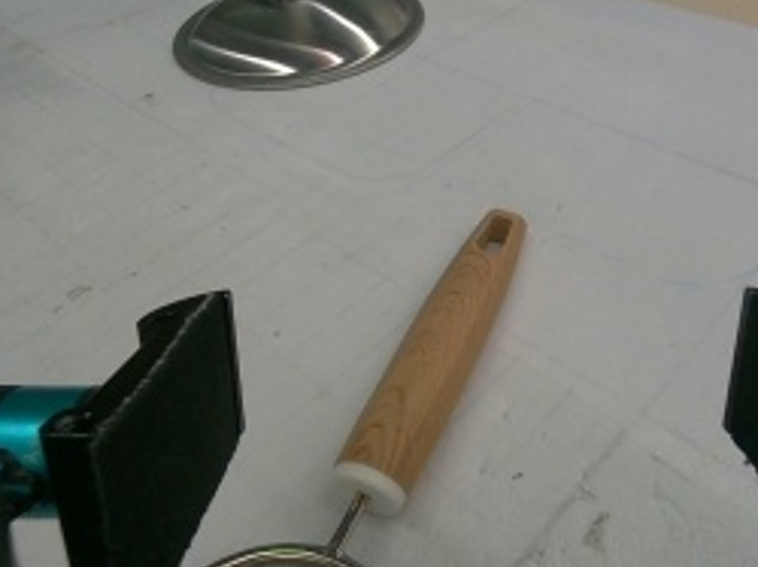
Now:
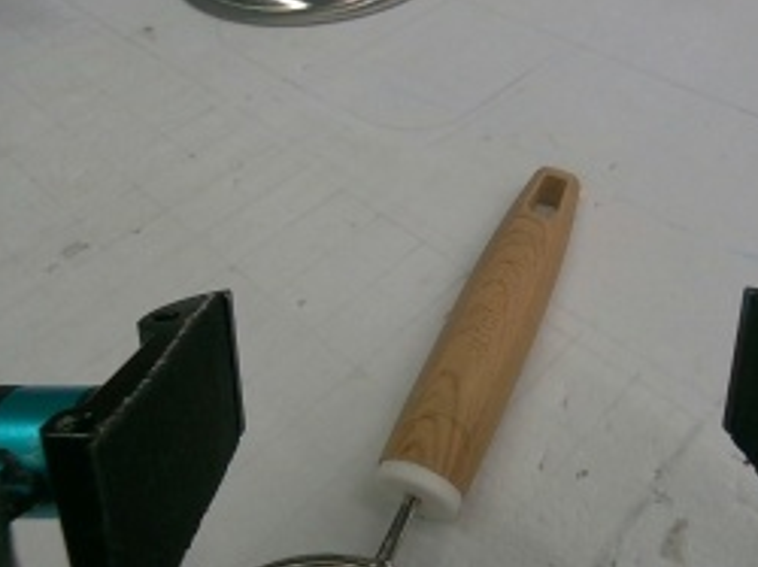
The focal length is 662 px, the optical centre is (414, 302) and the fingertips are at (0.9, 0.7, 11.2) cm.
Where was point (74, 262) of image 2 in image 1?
[77, 303]
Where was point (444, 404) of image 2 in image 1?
[391, 414]
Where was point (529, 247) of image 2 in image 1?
[474, 279]
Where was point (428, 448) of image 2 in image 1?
[376, 452]
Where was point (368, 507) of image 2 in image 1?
[325, 506]
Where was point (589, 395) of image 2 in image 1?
[528, 408]
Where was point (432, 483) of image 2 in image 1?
[379, 482]
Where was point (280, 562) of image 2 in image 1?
[247, 551]
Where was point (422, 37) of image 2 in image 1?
[395, 96]
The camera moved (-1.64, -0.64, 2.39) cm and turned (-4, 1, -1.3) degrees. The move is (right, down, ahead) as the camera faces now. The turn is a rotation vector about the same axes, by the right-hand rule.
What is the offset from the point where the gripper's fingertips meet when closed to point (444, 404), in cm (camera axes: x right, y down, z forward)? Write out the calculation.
In image 1: (391, 414)
Lens distortion: small
Corrected for the turn = (391, 414) rotated by (4, -1, 1.3) degrees = (378, 366)
Disparity in x = 378 - 444 = -66 px
Pixels from centre = 378 - 414 = -36 px
Depth = (focal length × move right - pixels from centre × move ahead) / disparity = (662 × (-1.64) - (-36) × 2.39) / (-66) = (-1085.68 - (-86.04)) / (-66) = -999.64 / (-66) = 15.1 cm
Right of the camera = (x - centre x) × depth / focal length = (444 - 414) × 15.1 / 662 = 0.7 cm
Down from the camera = (y - centre y) × depth / focal length = (404 - 302) × 15.1 / 662 = 2.3 cm
Offset = (right, down, depth) - fingertips = (0.7, 2.3, 15.1) - (0.9, 0.7, 11.2) = (-0.2, 1.6, 3.9) cm
Would closing now pinch that exact spot? no
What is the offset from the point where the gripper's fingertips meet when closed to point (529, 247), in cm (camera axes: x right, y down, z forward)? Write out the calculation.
In image 1: (474, 279)
Lens distortion: small
Corrected for the turn = (474, 279) rotated by (4, -1, 1.3) degrees = (464, 234)
Disparity in x = 464 - 529 = -65 px
Pixels from centre = 464 - 414 = 50 px
Depth = (focal length × move right - pixels from centre × move ahead) / disparity = (662 × (-1.64) - 50 × 2.39) / (-65) = (-1085.68 - 119.5) / (-65) = -1205.18 / (-65) = 18.5 cm
Right of the camera = (x - centre x) × depth / focal length = (529 - 414) × 18.5 / 662 = 3.2 cm
Down from the camera = (y - centre y) × depth / focal length = (247 - 302) × 18.5 / 662 = -1.5 cm
Offset = (right, down, depth) - fingertips = (3.2, -1.5, 18.5) - (0.9, 0.7, 11.2) = (2.3, -2.2, 7.3) cm
Would closing now pinch that exact spot? no
